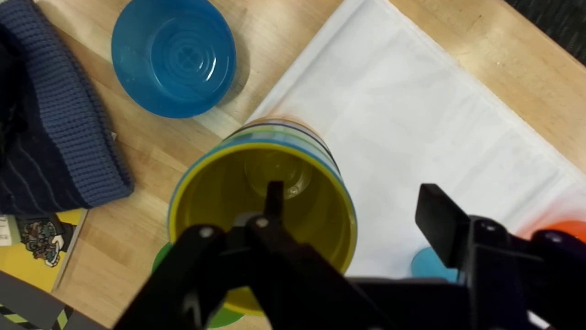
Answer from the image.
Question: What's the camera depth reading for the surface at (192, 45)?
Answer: 360mm

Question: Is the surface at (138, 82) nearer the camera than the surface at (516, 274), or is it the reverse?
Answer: the surface at (516, 274)

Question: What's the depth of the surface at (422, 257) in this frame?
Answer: 395mm

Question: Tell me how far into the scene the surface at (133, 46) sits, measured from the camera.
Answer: 349mm

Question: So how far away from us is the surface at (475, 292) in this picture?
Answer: 80mm

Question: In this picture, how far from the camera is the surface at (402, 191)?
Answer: 392mm

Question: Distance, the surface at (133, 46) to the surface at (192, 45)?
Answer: 59mm

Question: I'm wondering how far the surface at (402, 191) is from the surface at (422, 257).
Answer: 83mm

